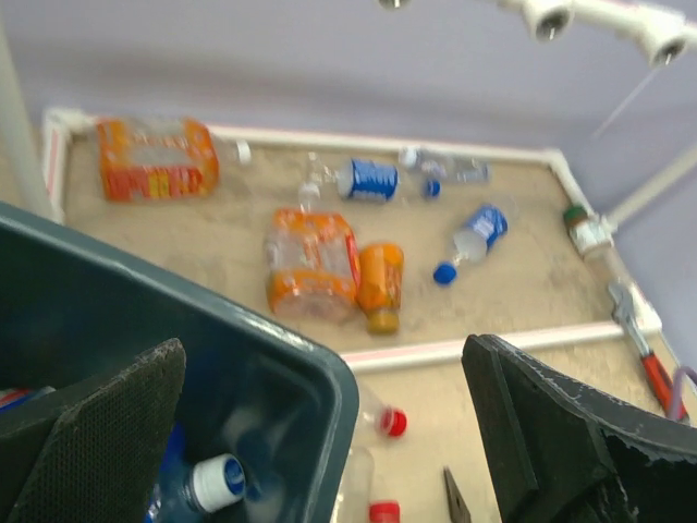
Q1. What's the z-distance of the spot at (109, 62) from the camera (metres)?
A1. Looking through the camera, the spot at (109, 62) is about 0.591 metres away.

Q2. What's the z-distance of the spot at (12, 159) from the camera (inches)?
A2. The distance from the camera to the spot at (12, 159) is 17.1 inches.

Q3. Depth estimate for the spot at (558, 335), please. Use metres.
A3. The depth of the spot at (558, 335) is 0.696 metres.

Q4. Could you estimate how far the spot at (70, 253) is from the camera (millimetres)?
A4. Relative to the camera, the spot at (70, 253) sits at a depth of 194 millimetres.

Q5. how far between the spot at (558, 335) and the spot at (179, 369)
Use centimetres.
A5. Measured point to point, the spot at (558, 335) and the spot at (179, 369) are 66.9 centimetres apart.

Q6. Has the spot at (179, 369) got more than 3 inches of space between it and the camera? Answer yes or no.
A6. yes

